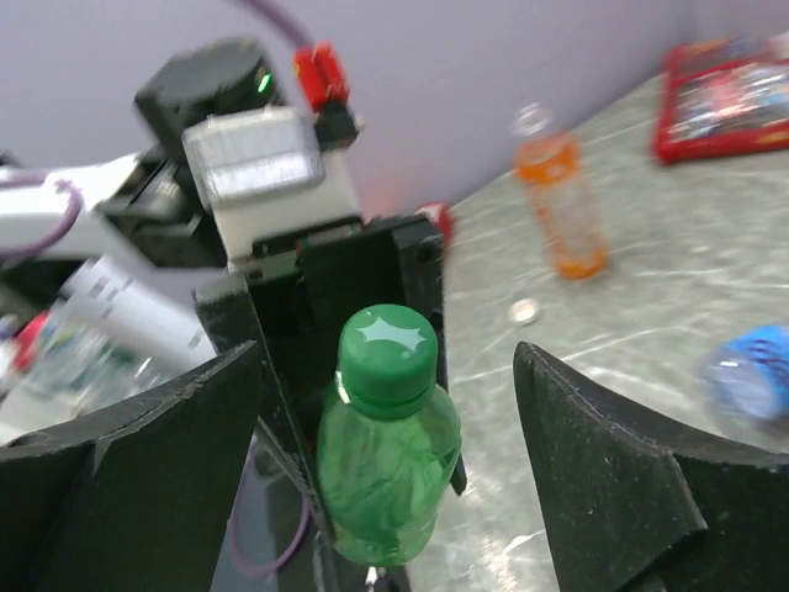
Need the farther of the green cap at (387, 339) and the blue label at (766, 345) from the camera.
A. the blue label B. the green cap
A. the blue label
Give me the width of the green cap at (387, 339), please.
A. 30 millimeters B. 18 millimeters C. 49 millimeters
A. 30 millimeters
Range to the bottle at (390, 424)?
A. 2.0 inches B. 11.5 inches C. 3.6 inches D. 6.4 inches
D. 6.4 inches
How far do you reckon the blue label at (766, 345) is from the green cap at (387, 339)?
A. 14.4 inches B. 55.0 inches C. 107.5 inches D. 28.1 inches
A. 14.4 inches
